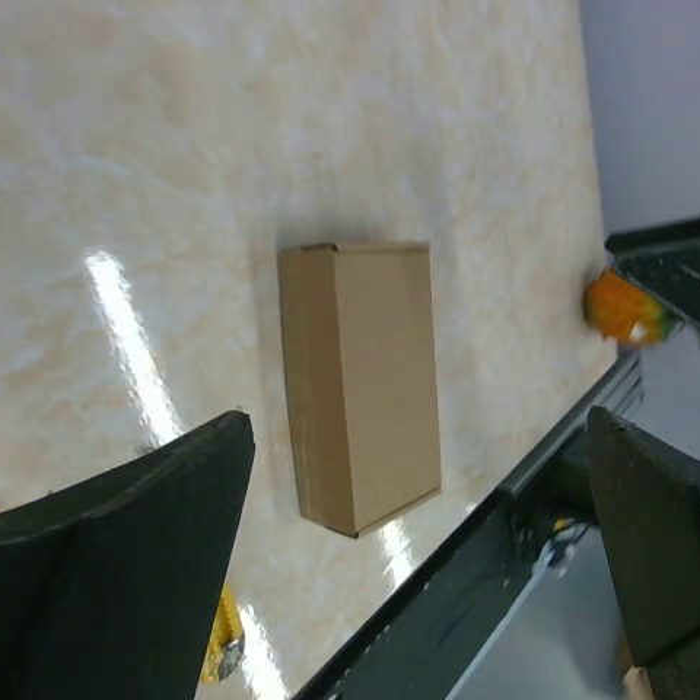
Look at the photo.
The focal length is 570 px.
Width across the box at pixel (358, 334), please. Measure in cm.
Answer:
Roughly 10.3 centimeters.
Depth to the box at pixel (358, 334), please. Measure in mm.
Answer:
Roughly 347 millimeters.
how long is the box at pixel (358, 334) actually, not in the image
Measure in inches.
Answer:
Roughly 7.0 inches.
